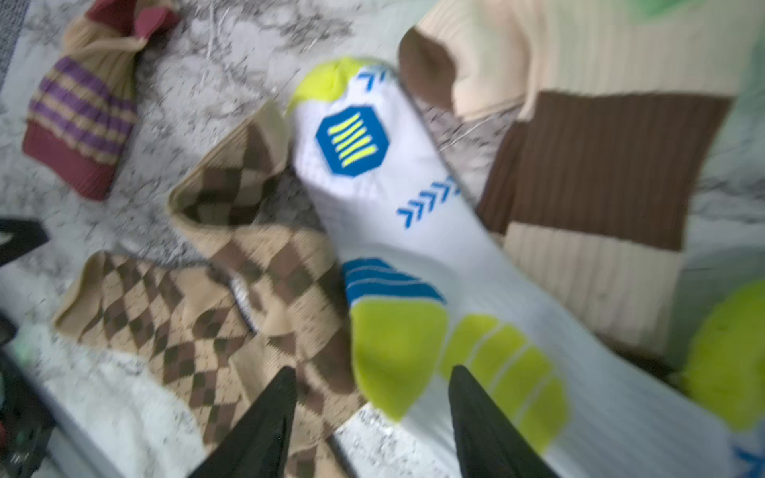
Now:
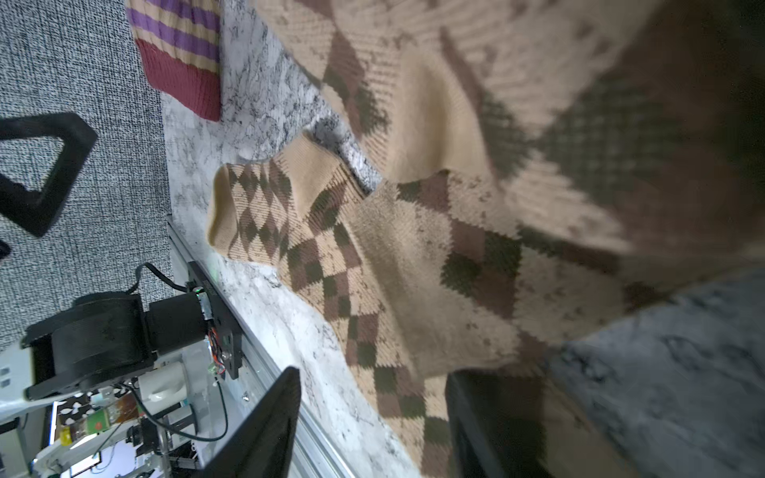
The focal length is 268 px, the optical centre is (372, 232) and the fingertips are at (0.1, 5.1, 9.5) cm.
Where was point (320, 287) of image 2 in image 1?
[190, 380]
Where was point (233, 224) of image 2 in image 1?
[93, 307]
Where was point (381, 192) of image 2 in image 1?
[259, 339]
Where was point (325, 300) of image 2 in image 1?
[193, 391]
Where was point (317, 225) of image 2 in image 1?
[200, 333]
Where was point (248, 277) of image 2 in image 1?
[92, 361]
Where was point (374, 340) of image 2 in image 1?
[230, 424]
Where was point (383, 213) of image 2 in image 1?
[257, 354]
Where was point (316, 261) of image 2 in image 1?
[191, 359]
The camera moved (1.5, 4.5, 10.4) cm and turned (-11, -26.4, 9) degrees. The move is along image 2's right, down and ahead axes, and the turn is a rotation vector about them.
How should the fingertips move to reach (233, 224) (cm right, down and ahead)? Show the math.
Match in image 1: (93, 307)
Lens distortion: small
With the camera's turn undone = (93, 307) rotated by (11, 26.4, -9) degrees = (287, 264)
Disparity in x = 287 - 233 = 54 px
Pixels from centre = 287 - 372 = -85 px
Depth = (focal length × move right - pixels from centre × move ahead) / disparity = (268 × 1.5 - (-85) × 10.4) / 54 = (402 - (-884)) / 54 = 1286 / 54 = 23.8 cm
Right of the camera = (x - centre x) × depth / focal length = (233 - 372) × 23.8 / 268 = -12.3 cm
Down from the camera = (y - centre y) × depth / focal length = (224 - 232) × 23.8 / 268 = -0.7 cm
From the fingertips = (right, down, depth) - fingertips = (-12.3, -0.7, 23.8) - (0.1, 5.1, 9.5) = (-12.4, -5.8, 14.3) cm
Between the fingers? no
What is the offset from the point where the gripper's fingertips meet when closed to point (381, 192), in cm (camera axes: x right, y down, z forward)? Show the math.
Match in image 1: (259, 339)
Lens distortion: small, but non-square pixels can throw off triangulation
Depth ≈ 11.5 cm
Right of the camera = (x - centre x) × depth / focal length = (381 - 372) × 11.5 / 268 = 0.4 cm
Down from the camera = (y - centre y) × depth / focal length = (192 - 232) × 11.5 / 268 = -1.7 cm
From the fingertips = (right, down, depth) - fingertips = (0.4, -1.7, 11.5) - (0.1, 5.1, 9.5) = (0.3, -6.8, 2.0) cm
Between the fingers? no
